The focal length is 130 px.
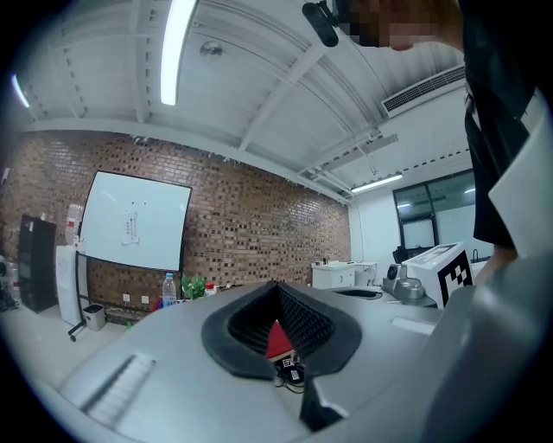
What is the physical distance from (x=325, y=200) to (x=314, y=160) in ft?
3.61

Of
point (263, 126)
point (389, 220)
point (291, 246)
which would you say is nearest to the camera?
point (263, 126)

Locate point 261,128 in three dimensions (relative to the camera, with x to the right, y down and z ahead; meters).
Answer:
(-0.246, -1.503, 1.874)

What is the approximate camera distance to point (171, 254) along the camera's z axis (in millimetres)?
1092

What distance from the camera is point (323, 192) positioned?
3.19 m

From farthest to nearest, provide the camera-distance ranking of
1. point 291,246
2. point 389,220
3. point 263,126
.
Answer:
1. point 389,220
2. point 291,246
3. point 263,126

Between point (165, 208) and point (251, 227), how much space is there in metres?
1.20

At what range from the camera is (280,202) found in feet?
7.90

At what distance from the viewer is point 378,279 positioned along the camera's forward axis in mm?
2936

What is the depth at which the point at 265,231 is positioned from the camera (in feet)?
6.97

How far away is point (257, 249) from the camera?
1.98 meters

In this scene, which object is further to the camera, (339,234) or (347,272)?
(339,234)

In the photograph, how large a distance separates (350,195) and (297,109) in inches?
128.53

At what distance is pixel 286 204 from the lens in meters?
2.48

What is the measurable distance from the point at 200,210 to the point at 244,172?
968mm

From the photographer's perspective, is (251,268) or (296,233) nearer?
(251,268)

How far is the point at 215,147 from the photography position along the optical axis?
1853mm

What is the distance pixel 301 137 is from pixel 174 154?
205.2cm

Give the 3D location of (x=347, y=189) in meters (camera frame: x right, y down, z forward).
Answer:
(1.949, -0.851, 3.257)

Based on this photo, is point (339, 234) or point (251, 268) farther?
point (339, 234)

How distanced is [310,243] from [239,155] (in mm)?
2197

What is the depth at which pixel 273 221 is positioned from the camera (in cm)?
224.2

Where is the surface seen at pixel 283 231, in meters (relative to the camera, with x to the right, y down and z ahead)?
(0.134, 0.204, 2.335)
